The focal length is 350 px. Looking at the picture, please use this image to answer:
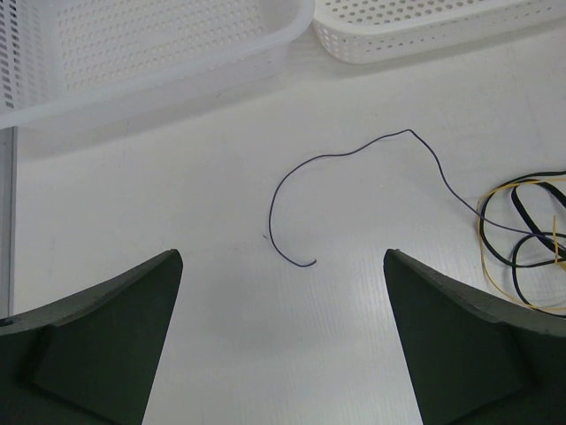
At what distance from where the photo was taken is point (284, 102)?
15.63 inches

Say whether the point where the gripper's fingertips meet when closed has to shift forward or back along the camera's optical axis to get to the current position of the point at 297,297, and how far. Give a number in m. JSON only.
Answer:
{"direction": "forward", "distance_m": 0.204}

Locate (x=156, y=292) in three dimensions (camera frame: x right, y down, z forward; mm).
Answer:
(-45, 26, 123)

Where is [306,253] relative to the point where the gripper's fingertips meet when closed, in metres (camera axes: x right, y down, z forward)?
(0.024, 0.020, 0.211)

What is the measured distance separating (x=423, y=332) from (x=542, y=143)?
0.356m

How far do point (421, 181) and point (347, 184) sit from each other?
0.078 meters

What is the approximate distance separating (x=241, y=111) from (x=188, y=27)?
0.135 meters

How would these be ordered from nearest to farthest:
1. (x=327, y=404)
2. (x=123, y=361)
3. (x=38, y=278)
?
1. (x=123, y=361)
2. (x=327, y=404)
3. (x=38, y=278)

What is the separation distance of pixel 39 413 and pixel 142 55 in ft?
1.467

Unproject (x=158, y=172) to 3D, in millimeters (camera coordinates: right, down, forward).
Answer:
(-145, -53, 396)

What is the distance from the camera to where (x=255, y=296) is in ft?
1.174

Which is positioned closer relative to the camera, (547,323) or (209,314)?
(547,323)

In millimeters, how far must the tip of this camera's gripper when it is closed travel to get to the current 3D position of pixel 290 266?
213

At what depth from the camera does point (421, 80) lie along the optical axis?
386 millimetres

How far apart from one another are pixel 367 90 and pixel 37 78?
390 mm

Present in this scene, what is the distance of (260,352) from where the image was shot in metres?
0.347

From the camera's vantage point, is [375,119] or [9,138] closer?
[375,119]

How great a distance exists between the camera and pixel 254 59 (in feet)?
1.079

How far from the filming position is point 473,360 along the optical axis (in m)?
0.080

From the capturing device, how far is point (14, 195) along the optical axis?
411 mm

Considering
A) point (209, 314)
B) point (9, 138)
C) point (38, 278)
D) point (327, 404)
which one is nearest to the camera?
point (327, 404)

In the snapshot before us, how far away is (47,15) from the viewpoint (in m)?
0.443

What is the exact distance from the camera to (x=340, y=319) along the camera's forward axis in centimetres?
34.5

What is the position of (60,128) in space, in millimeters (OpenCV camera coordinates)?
(-247, -98, 378)

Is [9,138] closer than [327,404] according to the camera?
No

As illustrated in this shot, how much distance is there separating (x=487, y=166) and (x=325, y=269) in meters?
0.201

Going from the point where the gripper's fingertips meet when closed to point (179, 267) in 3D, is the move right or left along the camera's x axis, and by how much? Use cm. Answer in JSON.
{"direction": "left", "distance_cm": 4.4}
